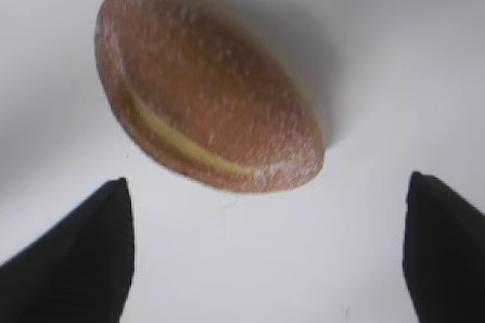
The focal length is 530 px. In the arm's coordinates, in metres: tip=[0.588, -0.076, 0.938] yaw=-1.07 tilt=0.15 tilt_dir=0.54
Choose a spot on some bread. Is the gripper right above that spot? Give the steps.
Bread: pixel (205, 91)
Where the gripper would land: (265, 119)
Gap right in the picture ≈ -0.021 m
Gap up in the picture ≈ 0.012 m
Picture right, in the arm's axes = (cos(yaw), sin(yaw)) = (cos(-1.07), sin(-1.07)) = (0.480, -0.877)
Picture up, in the arm's axes = (-sin(yaw), cos(yaw)) = (0.877, 0.480)
Move = gap right · picture right + gap up · picture up = -0.021 · (0.480, -0.877) + 0.012 · (0.877, 0.480) = (0.000, 0.024) m
Target = tip + move = (0.588, -0.076) + (0.000, 0.024) = (0.588, -0.052) m
Length of the move = √(0.000² + 0.024²) = 0.024 m
Lined up (within 0.02 m)? 0.024 ≥ 0.02, so no
